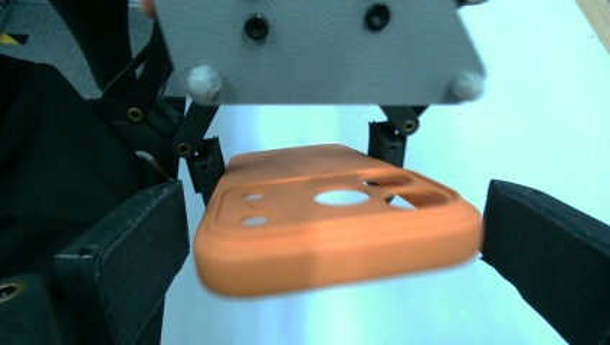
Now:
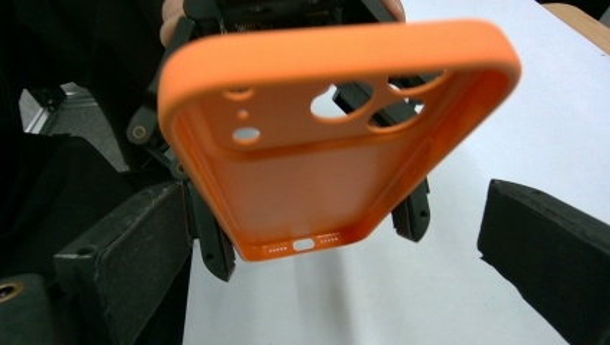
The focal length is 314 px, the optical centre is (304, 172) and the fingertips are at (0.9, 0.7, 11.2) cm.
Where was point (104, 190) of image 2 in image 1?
[80, 133]
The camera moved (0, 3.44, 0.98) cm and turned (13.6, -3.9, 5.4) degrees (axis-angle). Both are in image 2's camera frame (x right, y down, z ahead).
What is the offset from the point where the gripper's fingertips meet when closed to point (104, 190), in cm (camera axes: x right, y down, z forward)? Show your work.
In image 1: (80, 133)
Lens distortion: small
Corrected for the turn = (80, 133) rotated by (-13.6, 3.9, -5.4) degrees = (110, 227)
Disparity in y = 227 - 190 = 37 px
Pixels from centre = 227 - 172 = 55 px
Depth = (focal length * move down - pixels from centre * move ahead) / disparity = (314 * 3.44 - 55 * 0.98) / 37 = (1080.16 - 53.9) / 37 = 1026.26 / 37 = 27.7 cm
Right of the camera ~ -17.8 cm
Down from the camera ~ 1.6 cm
From the fingertips = (right, down, depth) - fingertips = (-17.8, 1.6, 27.7) - (0.9, 0.7, 11.2) = (-18.7, 0.9, 16.5) cm
Would the fingertips close on that exact spot? no
